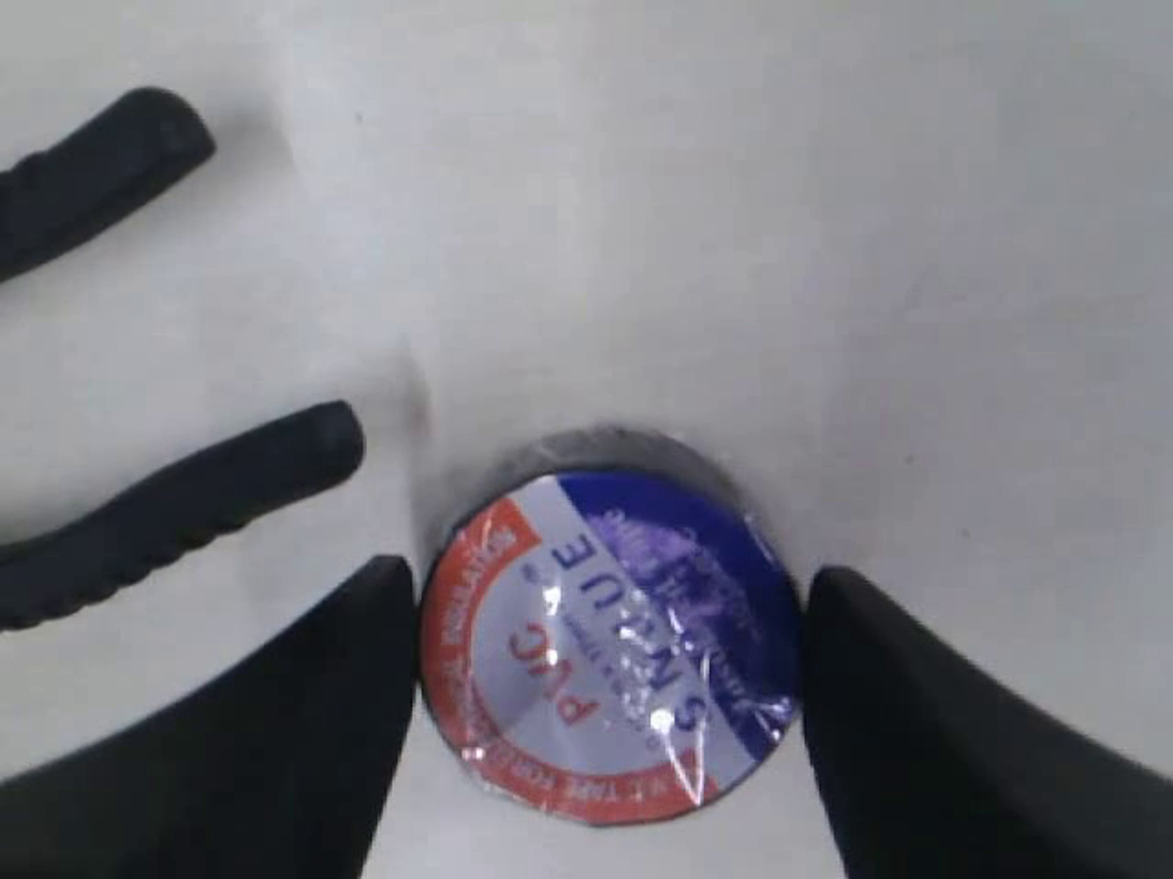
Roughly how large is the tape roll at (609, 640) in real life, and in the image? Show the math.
Actual size: about 5.3 cm
Edge pixels: (611, 429), (611, 823)
Size in pixels = 823 - 429 = 394 px
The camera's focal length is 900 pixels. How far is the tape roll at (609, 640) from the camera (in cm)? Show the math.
Depth = focal length * actual size / size in pixels = 900 * 5.3 / 394 = 12.1 cm
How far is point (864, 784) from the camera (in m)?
0.07
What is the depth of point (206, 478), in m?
0.12
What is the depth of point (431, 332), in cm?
12.7
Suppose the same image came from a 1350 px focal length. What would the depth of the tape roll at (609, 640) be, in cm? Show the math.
Depth = focal length * actual size / size in pixels = 1350 * 5.3 / 394 = 18.2 cm
